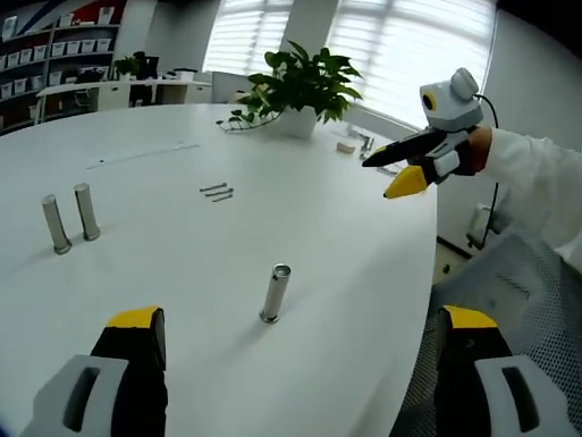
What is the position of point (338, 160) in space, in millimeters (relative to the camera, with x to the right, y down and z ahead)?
(151, -183, 738)

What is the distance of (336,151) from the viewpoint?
83.7cm

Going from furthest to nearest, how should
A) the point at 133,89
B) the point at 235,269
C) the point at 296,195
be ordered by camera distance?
1. the point at 133,89
2. the point at 296,195
3. the point at 235,269

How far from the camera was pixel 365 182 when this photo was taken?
61.8 centimetres

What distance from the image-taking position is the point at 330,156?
75.5 cm

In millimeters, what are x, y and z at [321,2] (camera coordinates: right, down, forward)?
(345, -2559, 1991)

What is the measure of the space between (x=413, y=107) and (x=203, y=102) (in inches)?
101.37

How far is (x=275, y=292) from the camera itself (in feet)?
0.620

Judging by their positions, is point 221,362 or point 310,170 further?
point 310,170

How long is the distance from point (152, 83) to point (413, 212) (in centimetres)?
327.6

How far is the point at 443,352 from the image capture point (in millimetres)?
70

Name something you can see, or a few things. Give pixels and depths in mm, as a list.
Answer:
- lone pin [276,293]: 190 mm

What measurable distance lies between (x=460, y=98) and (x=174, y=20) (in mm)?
6079

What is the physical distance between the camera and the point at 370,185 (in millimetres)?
608

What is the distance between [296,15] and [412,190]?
10.507ft

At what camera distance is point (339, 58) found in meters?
0.684

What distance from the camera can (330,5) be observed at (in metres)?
1.948

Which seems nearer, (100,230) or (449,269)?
(100,230)
